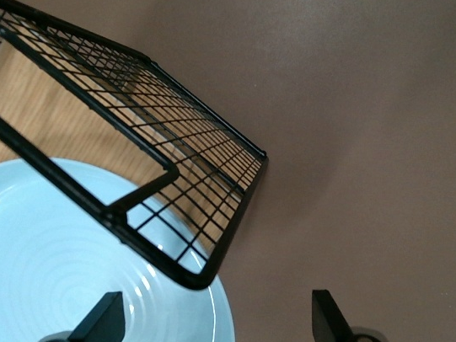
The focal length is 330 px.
- fingertips to the plate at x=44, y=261 (m): 0.101 to the left, 0.009 up, 0.024 forward
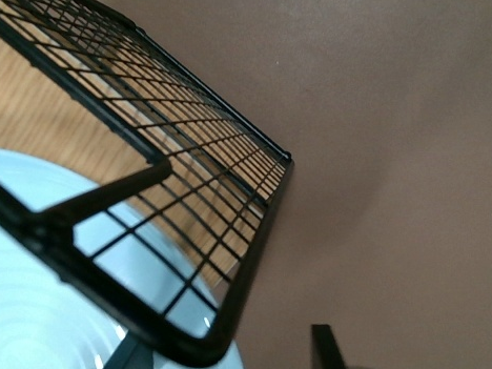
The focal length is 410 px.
- fingertips to the plate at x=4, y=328 (m): 0.089 to the left, 0.007 up, 0.003 back
